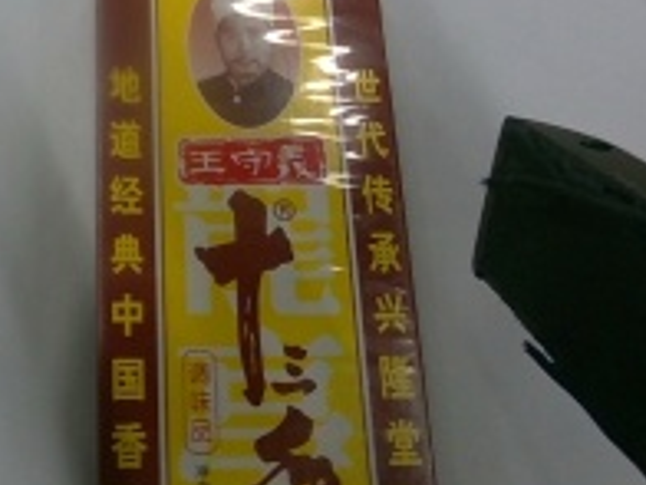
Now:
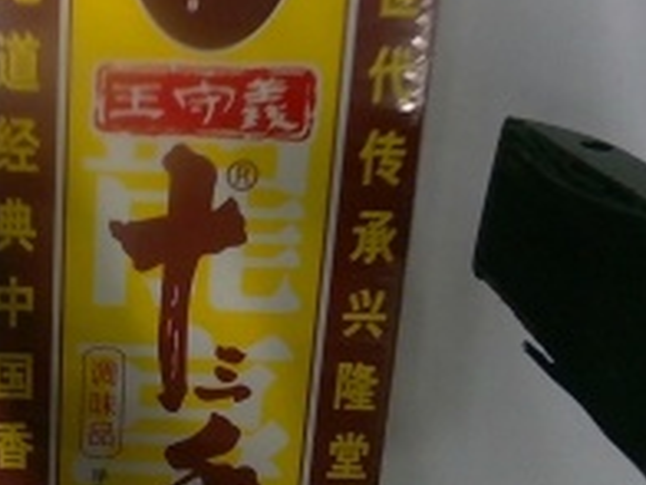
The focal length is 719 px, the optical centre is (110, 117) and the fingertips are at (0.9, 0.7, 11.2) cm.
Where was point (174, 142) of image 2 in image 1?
[234, 189]
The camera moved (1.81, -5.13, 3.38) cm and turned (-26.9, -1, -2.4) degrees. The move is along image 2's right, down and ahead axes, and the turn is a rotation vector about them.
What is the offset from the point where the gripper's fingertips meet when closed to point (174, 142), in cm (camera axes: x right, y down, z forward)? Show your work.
Match in image 1: (234, 189)
Lens distortion: small
Corrected for the turn = (234, 189) rotated by (26.9, 1, 2.4) degrees = (260, -156)
Parallax in y = -156 - 142 = -298 px
Pixels from centre = -156 - 117 = -273 px
Depth = (focal length × move down - pixels from centre × move ahead) / parallax = (719 × (-5.13) - (-273) × 3.38) / (-298) = (-3688.47 - (-922.74)) / (-298) = -2765.73 / (-298) = 9.3 cm
Right of the camera = (x - centre x) × depth / focal length = (174 - 110) × 9.3 / 719 = 0.8 cm
Down from the camera = (y - centre y) × depth / focal length = (142 - 117) × 9.3 / 719 = 0.3 cm
From the fingertips = (right, down, depth) - fingertips = (0.8, 0.3, 9.3) - (0.9, 0.7, 11.2) = (-0.1, -0.4, -1.9) cm
If I closed now, would that point be between the fingertips? yes
